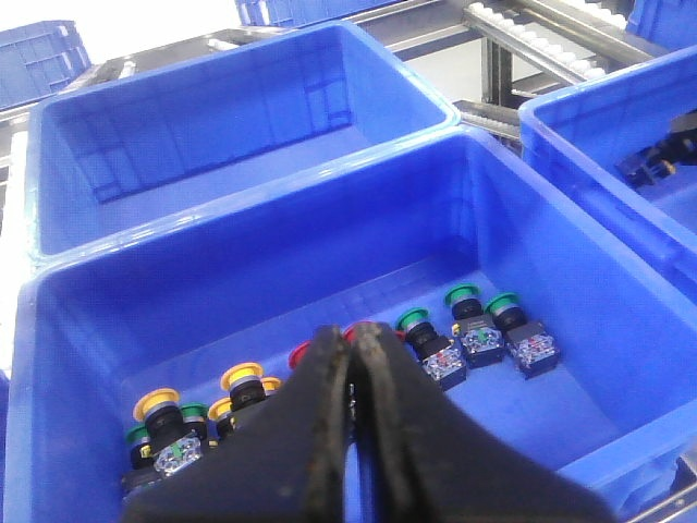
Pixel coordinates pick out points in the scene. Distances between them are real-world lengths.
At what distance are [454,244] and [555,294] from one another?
0.513 feet

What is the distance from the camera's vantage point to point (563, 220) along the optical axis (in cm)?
42.1

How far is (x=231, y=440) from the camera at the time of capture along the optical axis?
0.248 feet

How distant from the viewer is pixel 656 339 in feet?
1.209

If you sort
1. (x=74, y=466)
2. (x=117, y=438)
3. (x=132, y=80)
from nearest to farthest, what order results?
(x=74, y=466) < (x=117, y=438) < (x=132, y=80)

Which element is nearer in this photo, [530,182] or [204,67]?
[530,182]

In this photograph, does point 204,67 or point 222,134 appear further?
point 222,134

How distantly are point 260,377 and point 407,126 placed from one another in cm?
34.0

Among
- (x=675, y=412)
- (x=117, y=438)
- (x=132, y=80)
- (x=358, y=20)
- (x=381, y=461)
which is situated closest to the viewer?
(x=381, y=461)

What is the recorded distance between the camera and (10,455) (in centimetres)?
32.6

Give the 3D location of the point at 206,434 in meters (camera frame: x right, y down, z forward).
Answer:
(-0.123, 0.169, 0.463)

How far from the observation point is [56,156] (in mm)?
637

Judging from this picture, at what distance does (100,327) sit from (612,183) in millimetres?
462

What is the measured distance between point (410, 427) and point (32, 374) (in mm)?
377

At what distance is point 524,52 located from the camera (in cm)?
105.4

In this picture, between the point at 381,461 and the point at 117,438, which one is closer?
the point at 381,461

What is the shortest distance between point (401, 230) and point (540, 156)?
156mm

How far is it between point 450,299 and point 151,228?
0.292 metres

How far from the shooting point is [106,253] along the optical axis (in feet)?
1.478

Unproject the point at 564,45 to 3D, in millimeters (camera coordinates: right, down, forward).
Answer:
(418, -373, 1047)

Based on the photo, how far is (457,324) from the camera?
1.682ft

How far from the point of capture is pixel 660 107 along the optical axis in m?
0.601

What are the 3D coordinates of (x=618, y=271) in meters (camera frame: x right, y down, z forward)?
(0.191, 0.025, 0.383)
